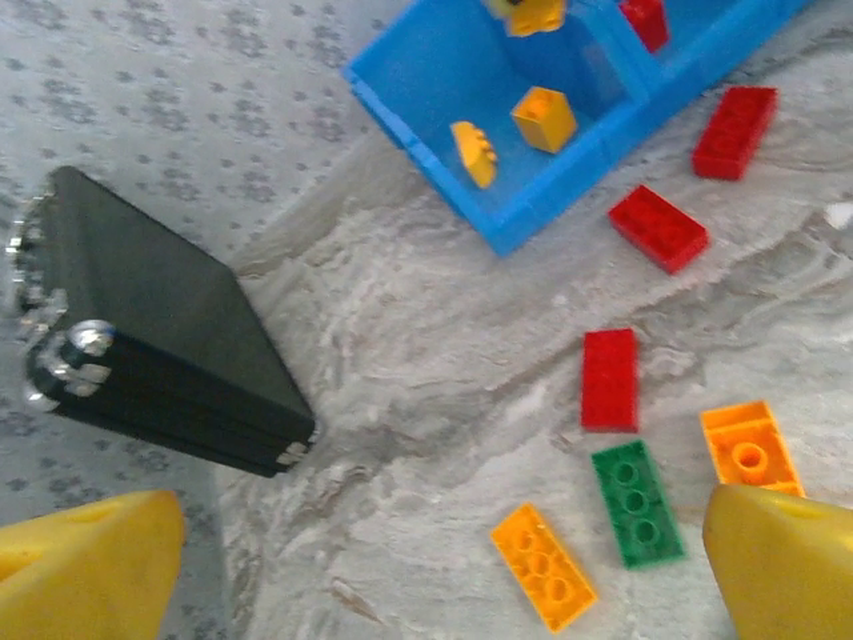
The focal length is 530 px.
**If you read the image row by row starting at the top edge, which of the green brick at <632, 490> or the hollow orange-yellow brick at <557, 590> comes up first?
A: the hollow orange-yellow brick B: the green brick**
B: the green brick

**Would nudging the camera leftward bring the green brick at <632, 490> closer to the middle of the view?
A: no B: yes**
A: no

